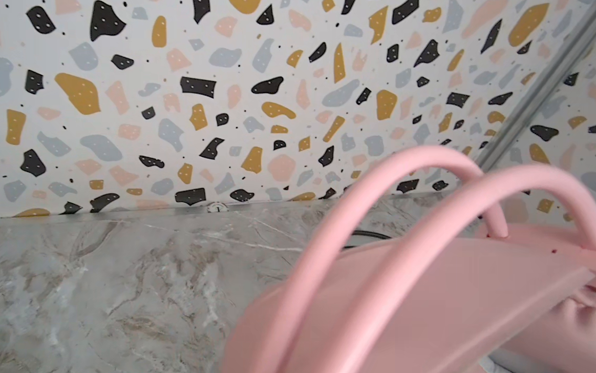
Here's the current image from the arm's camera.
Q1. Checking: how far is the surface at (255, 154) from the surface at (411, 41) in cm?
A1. Roughly 29.3 centimeters.

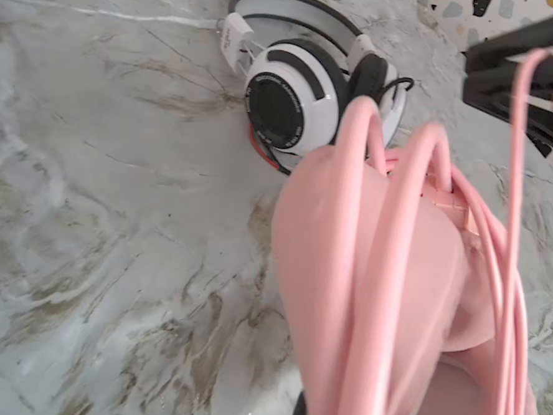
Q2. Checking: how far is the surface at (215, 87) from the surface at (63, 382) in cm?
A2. Roughly 26.3 centimeters.

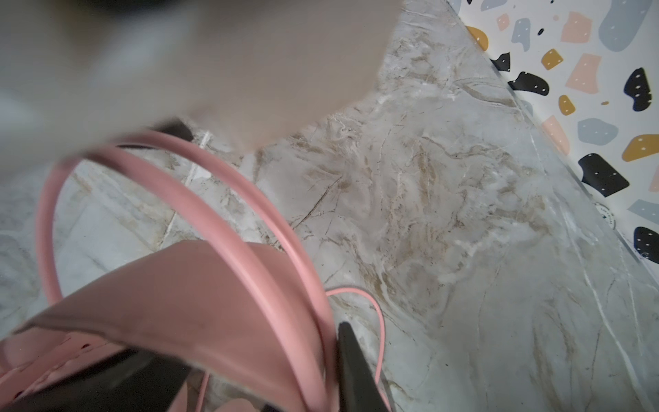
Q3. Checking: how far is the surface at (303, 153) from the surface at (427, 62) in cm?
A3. Roughly 22.7 centimeters.

